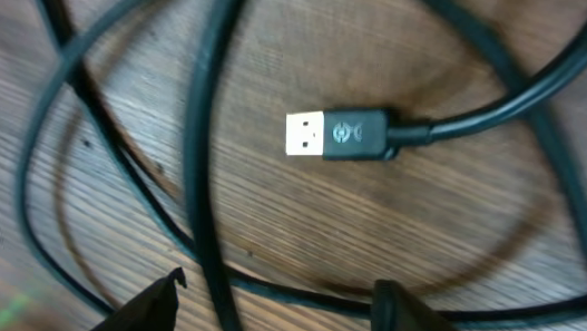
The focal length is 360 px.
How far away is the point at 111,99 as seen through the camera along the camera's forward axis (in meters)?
0.130

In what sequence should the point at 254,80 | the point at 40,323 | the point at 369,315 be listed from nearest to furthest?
the point at 254,80, the point at 369,315, the point at 40,323

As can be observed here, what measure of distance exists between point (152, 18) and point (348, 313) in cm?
12.4

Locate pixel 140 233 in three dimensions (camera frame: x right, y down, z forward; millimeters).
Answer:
(-67, 30, 156)

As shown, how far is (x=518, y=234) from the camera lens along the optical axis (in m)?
0.107

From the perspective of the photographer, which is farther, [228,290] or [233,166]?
[228,290]

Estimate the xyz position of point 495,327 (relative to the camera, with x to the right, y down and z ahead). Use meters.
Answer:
(0.066, 0.053, 0.119)

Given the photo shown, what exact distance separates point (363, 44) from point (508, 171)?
0.052m

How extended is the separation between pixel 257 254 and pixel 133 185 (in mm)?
58

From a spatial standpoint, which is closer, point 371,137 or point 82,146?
point 371,137

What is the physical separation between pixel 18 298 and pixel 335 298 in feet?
0.680

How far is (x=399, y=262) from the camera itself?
0.123m

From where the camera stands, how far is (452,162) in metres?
0.104

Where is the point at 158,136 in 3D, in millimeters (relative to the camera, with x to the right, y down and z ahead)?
(-49, -11, 130)

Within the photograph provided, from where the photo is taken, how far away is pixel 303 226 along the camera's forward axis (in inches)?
5.06

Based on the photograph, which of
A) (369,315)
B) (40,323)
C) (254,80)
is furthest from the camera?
(40,323)

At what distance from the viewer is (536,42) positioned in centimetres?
8.6

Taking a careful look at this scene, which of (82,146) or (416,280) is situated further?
(82,146)

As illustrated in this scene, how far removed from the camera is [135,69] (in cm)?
12.1

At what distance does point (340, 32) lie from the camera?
0.097 meters

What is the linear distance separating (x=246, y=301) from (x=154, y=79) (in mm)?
98

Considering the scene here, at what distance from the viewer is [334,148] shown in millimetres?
103
